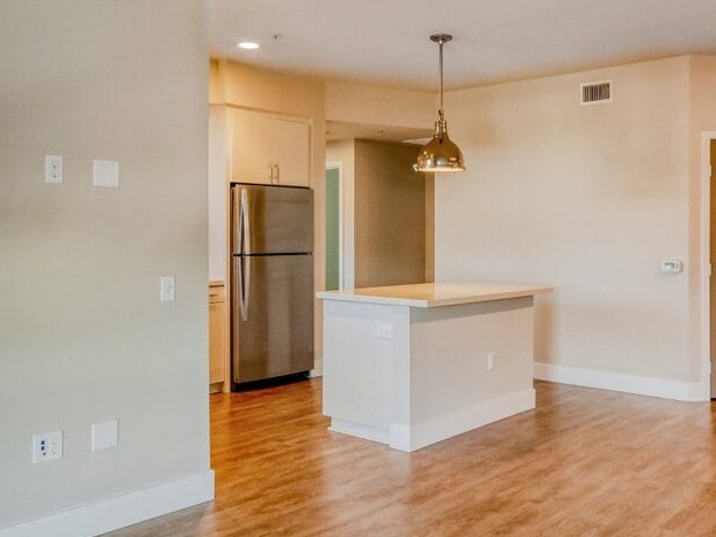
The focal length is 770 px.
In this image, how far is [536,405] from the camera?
5557 mm

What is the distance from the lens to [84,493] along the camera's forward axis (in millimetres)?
3188

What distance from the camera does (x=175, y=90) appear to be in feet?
11.2

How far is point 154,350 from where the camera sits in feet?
11.1

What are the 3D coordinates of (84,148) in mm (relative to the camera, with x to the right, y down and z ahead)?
(-1099, -487, 3124)

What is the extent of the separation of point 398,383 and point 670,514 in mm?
1635

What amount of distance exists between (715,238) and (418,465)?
10.2 feet

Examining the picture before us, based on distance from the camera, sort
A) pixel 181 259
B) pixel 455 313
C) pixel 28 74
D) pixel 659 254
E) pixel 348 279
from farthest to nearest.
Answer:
pixel 348 279, pixel 659 254, pixel 455 313, pixel 181 259, pixel 28 74

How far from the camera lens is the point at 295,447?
14.8ft

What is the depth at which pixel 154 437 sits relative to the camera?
3.41 metres

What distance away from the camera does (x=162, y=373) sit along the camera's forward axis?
3430 millimetres

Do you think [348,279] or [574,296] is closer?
[574,296]

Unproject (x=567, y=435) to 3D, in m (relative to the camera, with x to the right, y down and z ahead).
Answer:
(1.30, 1.02, 4.73)

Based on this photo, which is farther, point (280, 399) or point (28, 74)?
point (280, 399)

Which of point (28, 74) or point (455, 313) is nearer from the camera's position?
point (28, 74)

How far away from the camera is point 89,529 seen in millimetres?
3195

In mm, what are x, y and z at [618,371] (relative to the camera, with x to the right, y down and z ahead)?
(2090, 818, 6060)

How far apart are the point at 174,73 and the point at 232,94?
106 inches

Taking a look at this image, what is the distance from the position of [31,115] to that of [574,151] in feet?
14.8

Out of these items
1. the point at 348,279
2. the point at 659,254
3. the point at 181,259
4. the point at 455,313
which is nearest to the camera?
the point at 181,259

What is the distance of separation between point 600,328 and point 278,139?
121 inches

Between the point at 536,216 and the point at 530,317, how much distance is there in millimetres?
1436

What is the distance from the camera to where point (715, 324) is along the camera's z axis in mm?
5712
